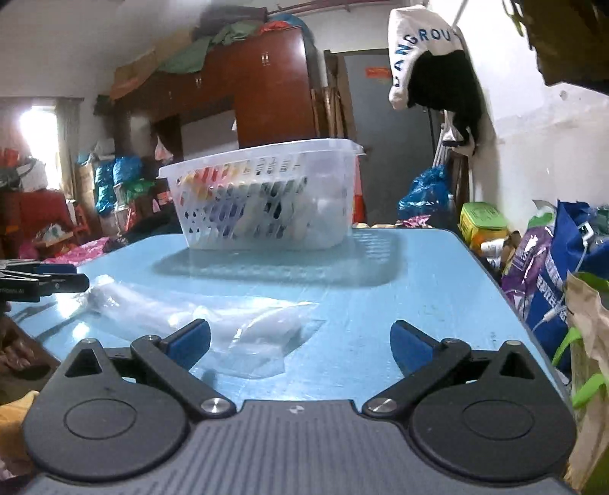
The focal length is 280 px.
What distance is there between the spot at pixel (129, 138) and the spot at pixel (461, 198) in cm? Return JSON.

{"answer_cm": 375.5}

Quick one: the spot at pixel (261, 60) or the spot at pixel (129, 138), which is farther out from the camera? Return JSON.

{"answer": "spot at pixel (129, 138)"}

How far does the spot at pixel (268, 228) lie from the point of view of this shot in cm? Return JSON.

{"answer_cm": 36.2}

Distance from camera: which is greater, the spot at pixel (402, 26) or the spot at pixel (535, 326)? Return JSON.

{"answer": "spot at pixel (402, 26)"}

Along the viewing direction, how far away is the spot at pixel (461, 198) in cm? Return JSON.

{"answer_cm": 148.5}

